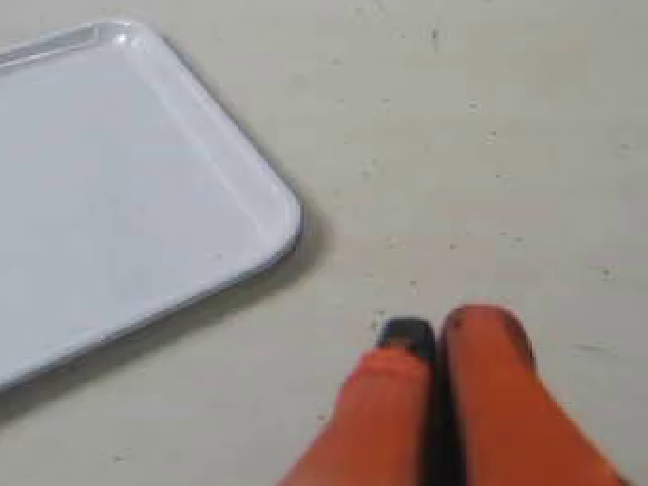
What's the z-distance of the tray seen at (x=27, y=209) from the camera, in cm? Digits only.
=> 45
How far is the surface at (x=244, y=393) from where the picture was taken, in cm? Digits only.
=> 35
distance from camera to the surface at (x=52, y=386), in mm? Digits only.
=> 365
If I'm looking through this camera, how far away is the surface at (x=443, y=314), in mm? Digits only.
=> 357
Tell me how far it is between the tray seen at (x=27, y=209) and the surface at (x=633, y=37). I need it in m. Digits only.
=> 0.32
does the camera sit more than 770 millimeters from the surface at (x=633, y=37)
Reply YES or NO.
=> NO
